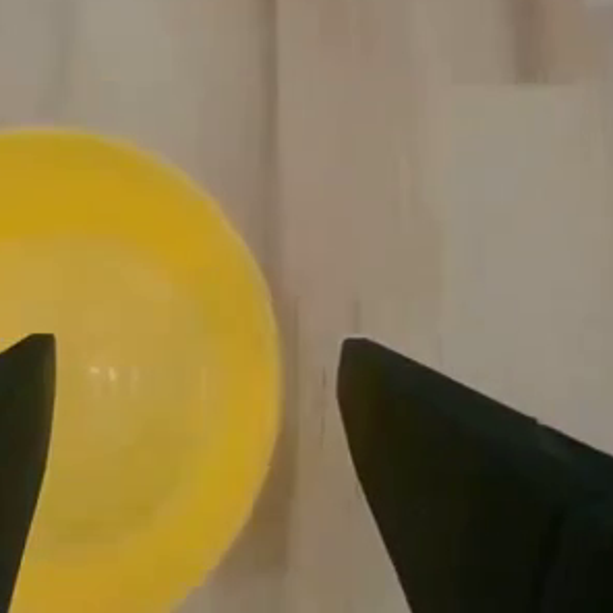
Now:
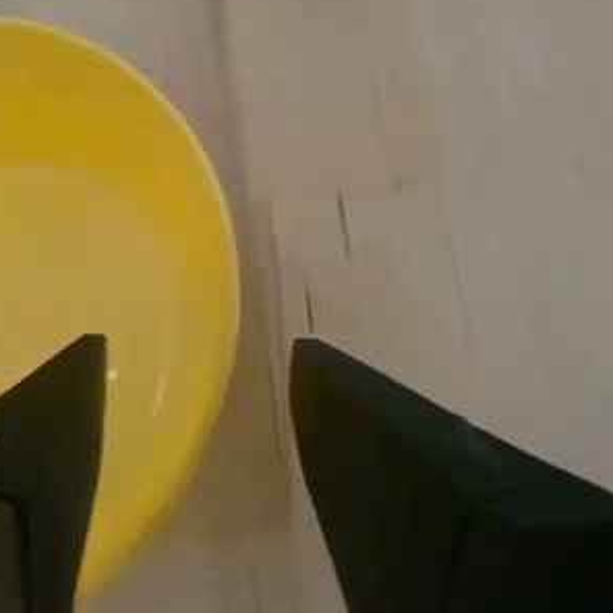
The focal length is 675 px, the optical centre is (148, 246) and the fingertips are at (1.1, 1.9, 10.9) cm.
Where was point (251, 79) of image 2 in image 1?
[293, 185]
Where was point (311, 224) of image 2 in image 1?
[332, 321]
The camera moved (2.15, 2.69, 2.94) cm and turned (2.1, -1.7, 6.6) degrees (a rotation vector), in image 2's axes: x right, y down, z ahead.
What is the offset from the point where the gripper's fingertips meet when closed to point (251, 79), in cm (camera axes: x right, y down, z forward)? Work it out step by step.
In image 1: (293, 185)
Lens distortion: small
Without the rotation = (293, 185) rotated by (-2.1, 1.7, -6.6) degrees = (307, 192)
Shift in y = 192 − 79 = 113 px
Pixels from centre = 192 − 246 = -54 px
Depth = (focal length × move down − pixels from centre × move ahead) / shift = (675 × 2.69 − (-54) × 2.94) / 113 = (1815.75 − (-158.76)) / 113 = 1974.51 / 113 = 17.5 cm
Right of the camera = (x − centre x) × depth / focal length = (251 − 148) × 17.5 / 675 = 2.7 cm
Down from the camera = (y − centre y) × depth / focal length = (79 − 246) × 17.5 / 675 = -4.3 cm
From the fingertips = (right, down, depth) − fingertips = (2.7, -4.3, 17.5) − (1.1, 1.9, 10.9) = (1.6, -6.2, 6.6) cm
If I closed now, would that point be between the fingertips? no
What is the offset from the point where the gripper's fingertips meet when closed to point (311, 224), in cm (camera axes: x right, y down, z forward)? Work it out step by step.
In image 1: (332, 321)
Lens distortion: small
Without the rotation = (332, 321) rotated by (-2.1, 1.7, -6.6) degrees = (363, 324)
Shift in y = 324 − 224 = 100 px
Pixels from centre = 324 − 246 = 78 px
Depth = (focal length × move down − pixels from centre × move ahead) / shift = (675 × 2.69 − 78 × 2.94) / 100 = (1815.75 − 229.32) / 100 = 1586.43 / 100 = 15.9 cm
Right of the camera = (x − centre x) × depth / focal length = (311 − 148) × 15.9 / 675 = 3.8 cm
Down from the camera = (y − centre y) × depth / focal length = (224 − 246) × 15.9 / 675 = -0.5 cm
From the fingertips = (right, down, depth) − fingertips = (3.8, -0.5, 15.9) − (1.1, 1.9, 10.9) = (2.7, -2.4, 5.0) cm
If I closed now, would that point be between the fingertips? no
